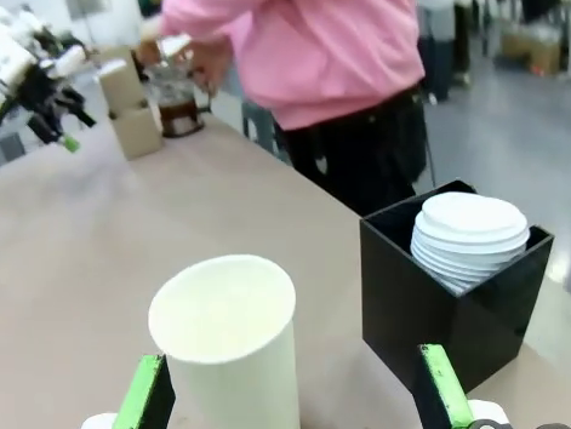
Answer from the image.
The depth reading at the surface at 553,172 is two hundred twenty-five centimetres.
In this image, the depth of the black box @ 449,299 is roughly twenty-six centimetres.
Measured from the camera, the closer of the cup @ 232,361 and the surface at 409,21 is the cup @ 232,361.
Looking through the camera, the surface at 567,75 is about three hundred sixty-nine centimetres away.
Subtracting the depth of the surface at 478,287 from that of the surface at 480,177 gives two hundred four centimetres.
